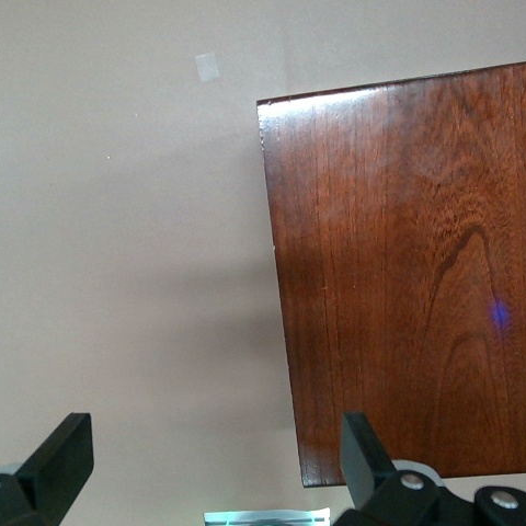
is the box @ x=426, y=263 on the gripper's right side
Yes.
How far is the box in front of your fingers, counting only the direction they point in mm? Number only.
178
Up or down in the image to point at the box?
up
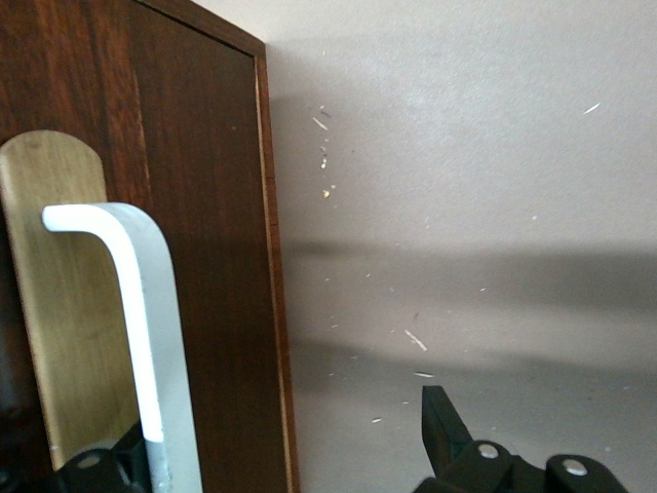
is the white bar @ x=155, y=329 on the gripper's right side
No.
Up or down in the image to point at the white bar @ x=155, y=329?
up
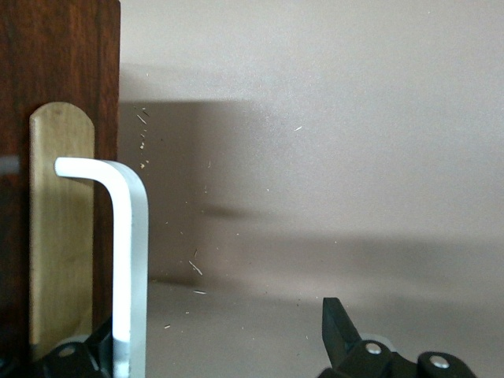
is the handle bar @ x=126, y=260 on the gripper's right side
No.
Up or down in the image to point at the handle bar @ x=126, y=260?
up
